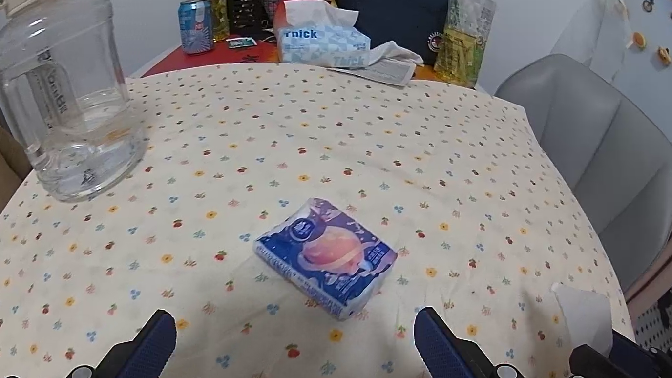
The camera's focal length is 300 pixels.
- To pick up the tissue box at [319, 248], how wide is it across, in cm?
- The tissue box at [319, 248]: about 7.2 centimeters.
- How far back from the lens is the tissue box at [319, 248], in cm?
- About 17.7 centimeters.
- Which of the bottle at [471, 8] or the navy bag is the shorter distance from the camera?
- It's the bottle.
